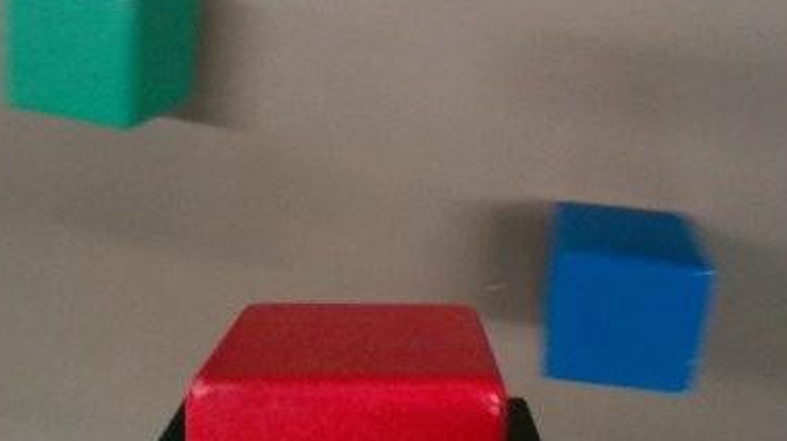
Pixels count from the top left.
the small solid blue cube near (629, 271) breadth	5.1 cm
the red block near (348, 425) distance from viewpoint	12.8 cm
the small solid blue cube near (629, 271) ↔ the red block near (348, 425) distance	15.4 cm
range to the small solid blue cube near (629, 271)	25.9 cm
